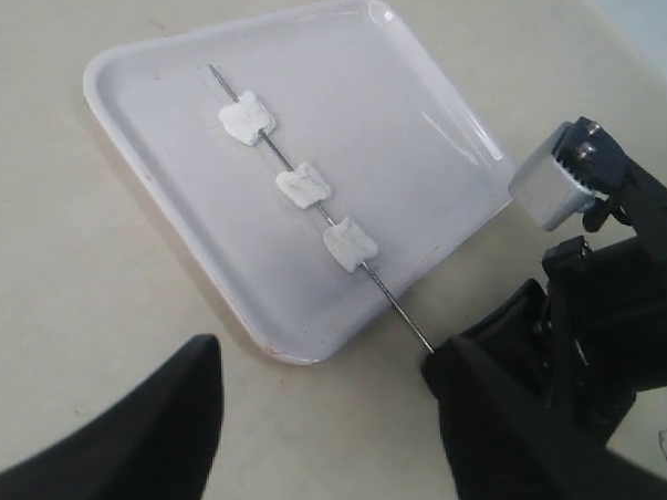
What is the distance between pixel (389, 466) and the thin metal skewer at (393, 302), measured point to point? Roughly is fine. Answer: I'd say 8 centimetres.
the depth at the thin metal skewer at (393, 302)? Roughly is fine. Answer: About 31 centimetres.
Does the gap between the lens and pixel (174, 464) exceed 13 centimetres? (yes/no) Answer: no
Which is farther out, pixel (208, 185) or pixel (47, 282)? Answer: Pixel (208, 185), it's more distant.
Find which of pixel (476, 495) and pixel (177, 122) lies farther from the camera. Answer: Pixel (177, 122) is deeper.
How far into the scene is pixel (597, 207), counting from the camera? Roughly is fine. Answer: Roughly 24 centimetres.
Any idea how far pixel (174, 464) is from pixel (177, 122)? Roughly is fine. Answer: Looks like 23 centimetres.
